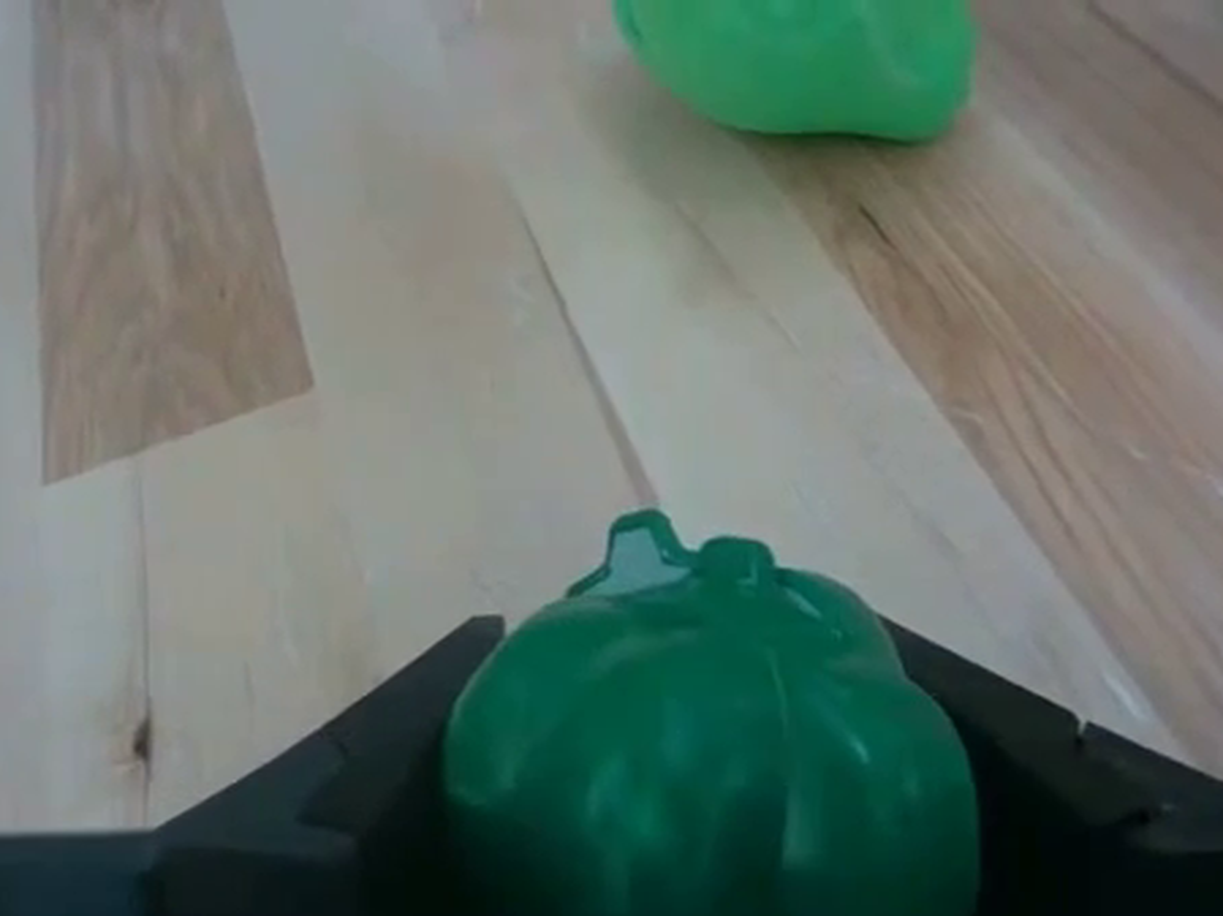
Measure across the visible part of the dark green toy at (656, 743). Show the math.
True span ≈ 4.0 cm
Endpoints: (447, 743), (958, 743)
Apparent span = 958 − 447 = 511 px
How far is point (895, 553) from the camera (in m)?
0.12
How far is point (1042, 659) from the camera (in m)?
0.11
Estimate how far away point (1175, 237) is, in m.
0.14
